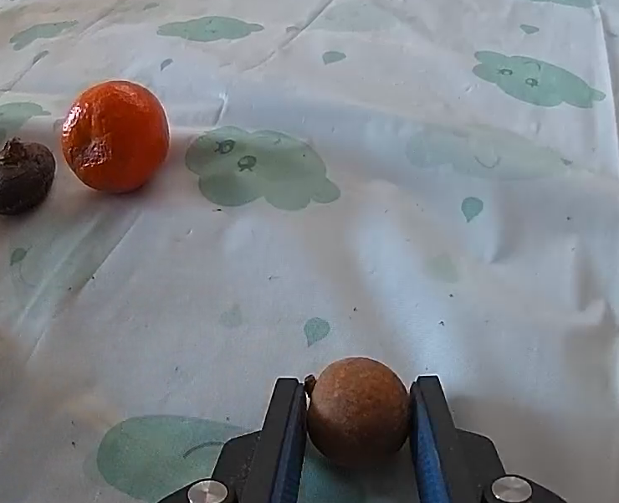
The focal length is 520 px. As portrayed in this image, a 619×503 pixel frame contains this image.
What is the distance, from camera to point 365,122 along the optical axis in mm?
194

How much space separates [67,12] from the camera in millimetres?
360

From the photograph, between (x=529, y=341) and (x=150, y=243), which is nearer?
(x=529, y=341)

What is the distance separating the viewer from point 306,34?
0.27m

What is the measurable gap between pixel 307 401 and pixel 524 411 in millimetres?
56

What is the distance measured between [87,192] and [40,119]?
75mm

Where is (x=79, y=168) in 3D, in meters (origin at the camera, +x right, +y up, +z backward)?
(-0.087, 0.031, -0.180)

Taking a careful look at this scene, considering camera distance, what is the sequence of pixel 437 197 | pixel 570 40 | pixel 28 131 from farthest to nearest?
pixel 570 40 > pixel 28 131 > pixel 437 197

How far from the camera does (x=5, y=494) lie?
0.12m

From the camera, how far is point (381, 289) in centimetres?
15.0

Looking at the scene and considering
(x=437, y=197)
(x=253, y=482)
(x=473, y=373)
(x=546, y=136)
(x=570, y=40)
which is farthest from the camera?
(x=570, y=40)

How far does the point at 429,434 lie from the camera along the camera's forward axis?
95 millimetres

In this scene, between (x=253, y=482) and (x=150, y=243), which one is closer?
(x=253, y=482)

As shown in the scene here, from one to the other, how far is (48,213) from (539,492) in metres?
0.20

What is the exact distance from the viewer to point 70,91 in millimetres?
257

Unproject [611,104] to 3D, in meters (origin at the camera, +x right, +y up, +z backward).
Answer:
(0.141, 0.071, -0.206)

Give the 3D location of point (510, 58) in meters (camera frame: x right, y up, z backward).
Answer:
(0.101, 0.100, -0.237)

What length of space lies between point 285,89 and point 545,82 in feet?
0.41

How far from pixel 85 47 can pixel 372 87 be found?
0.20 metres

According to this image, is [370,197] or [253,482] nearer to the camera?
[253,482]

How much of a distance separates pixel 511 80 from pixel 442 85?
0.116ft

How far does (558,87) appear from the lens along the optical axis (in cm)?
21.7

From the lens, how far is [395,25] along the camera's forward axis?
0.875 feet
